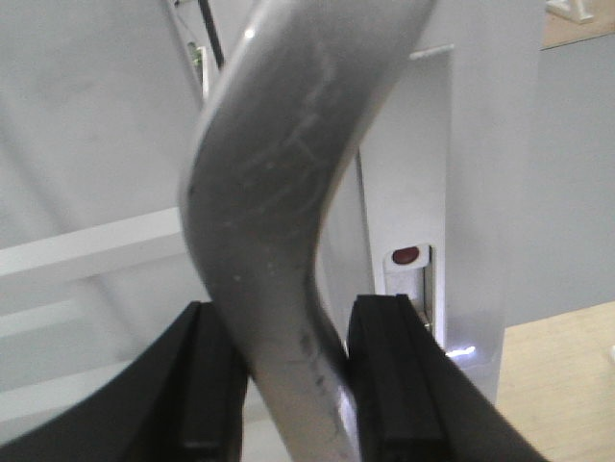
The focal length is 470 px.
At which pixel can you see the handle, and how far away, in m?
(280, 192), 0.070 m

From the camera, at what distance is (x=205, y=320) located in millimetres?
96

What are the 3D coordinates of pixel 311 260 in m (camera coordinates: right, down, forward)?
(0.003, 0.008, 0.078)

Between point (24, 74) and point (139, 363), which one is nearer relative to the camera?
point (139, 363)

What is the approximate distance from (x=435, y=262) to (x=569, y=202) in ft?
4.65

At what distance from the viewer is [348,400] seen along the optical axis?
3.87 inches

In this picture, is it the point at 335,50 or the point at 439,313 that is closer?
the point at 335,50

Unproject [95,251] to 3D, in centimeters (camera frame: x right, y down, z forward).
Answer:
(-8.1, 1.8, 19.6)

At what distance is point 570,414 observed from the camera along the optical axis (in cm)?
97.3

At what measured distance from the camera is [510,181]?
20.7 cm

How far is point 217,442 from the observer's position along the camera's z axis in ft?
0.23

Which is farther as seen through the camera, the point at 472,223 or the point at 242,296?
the point at 472,223

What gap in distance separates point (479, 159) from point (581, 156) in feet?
5.33

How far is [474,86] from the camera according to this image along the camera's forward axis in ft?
0.60

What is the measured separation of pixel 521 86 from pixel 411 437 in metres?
0.16

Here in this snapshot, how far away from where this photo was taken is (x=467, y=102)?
0.19 meters

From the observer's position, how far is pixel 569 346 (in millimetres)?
1064

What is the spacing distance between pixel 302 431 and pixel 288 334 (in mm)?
31
